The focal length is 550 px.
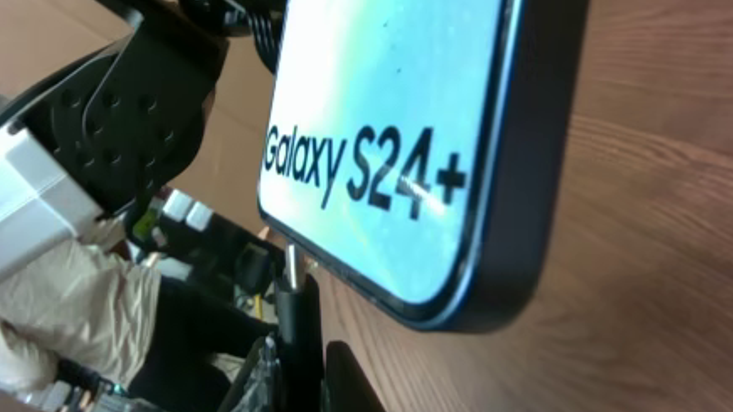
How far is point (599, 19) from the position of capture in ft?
1.998

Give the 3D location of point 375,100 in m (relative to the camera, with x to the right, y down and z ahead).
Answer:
(0.001, -0.012, 0.063)

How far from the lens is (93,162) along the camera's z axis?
216mm

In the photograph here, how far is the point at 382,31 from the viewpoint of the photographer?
63 mm

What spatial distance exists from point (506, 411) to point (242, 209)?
0.550 metres

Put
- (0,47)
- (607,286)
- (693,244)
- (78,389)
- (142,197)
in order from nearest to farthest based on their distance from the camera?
(142,197) < (693,244) < (607,286) < (0,47) < (78,389)

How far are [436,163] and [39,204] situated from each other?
0.229m

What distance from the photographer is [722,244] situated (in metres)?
0.382

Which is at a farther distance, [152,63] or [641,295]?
[641,295]

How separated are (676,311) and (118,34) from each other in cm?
73.3

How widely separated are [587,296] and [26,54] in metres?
0.765

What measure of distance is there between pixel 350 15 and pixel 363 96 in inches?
0.59

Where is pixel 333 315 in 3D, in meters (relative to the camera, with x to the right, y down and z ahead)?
(-0.050, 0.159, 0.810)

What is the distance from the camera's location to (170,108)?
209 mm

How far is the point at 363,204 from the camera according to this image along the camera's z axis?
0.062m

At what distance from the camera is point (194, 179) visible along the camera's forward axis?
85.9 cm

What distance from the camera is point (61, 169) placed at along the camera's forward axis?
217 millimetres

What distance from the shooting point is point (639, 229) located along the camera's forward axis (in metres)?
0.441

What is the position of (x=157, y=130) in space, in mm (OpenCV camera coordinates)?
(-85, -31, 212)

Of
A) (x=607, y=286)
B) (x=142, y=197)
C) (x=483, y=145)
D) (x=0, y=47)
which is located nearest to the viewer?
(x=483, y=145)

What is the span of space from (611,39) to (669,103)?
0.444ft

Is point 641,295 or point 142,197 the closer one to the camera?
point 142,197

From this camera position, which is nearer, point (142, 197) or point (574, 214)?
point (142, 197)
